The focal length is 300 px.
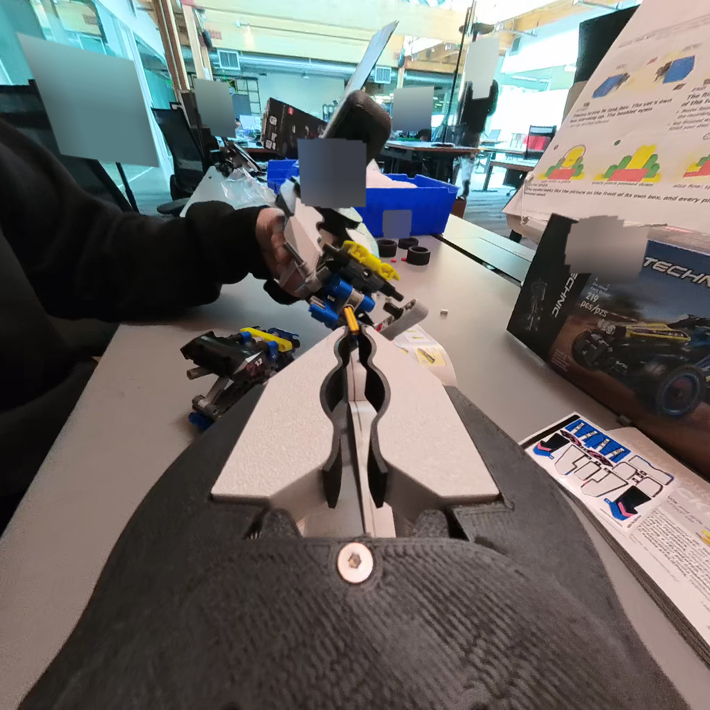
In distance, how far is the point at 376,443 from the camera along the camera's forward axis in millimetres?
75

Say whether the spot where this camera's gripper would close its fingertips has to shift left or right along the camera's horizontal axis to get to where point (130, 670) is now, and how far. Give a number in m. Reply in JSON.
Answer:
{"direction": "left", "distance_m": 0.029}

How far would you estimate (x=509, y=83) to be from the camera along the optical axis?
4888 mm

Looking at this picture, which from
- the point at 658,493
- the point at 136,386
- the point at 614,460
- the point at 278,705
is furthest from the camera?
the point at 136,386

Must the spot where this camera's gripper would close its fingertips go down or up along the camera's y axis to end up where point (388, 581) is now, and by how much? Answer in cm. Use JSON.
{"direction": "down", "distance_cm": 5.0}

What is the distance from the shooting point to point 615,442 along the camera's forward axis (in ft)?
0.816

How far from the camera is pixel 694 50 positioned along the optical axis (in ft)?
1.058

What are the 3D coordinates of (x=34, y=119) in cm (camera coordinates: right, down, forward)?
(-99.8, -73.3, 92.7)

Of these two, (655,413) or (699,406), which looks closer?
(699,406)

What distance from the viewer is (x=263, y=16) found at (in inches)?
187.43

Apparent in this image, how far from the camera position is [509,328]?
37.6 centimetres

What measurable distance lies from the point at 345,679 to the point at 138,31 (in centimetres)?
772.3

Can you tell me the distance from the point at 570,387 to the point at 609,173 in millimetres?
274

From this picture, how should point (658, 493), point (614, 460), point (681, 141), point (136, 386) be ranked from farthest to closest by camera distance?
point (681, 141)
point (136, 386)
point (614, 460)
point (658, 493)

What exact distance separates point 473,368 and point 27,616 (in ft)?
1.177

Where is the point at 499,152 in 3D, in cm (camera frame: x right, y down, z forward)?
(238.3, -335.0, 492.9)

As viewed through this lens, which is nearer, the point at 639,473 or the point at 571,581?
the point at 571,581

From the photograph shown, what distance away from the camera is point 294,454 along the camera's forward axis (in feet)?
0.237

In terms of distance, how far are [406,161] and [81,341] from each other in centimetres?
403.7

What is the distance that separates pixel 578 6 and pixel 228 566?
25.948ft

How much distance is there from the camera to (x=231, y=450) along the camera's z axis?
0.073 m

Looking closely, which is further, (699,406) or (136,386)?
(136,386)

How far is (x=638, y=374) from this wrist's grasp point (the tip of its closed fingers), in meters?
0.260

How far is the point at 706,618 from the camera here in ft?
0.501

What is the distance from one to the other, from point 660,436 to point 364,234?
31.0 centimetres

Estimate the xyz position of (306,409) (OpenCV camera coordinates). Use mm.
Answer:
(-14, 16, 85)

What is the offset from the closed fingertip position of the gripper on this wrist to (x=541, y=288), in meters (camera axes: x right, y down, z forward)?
(0.202, -0.058, 0.171)
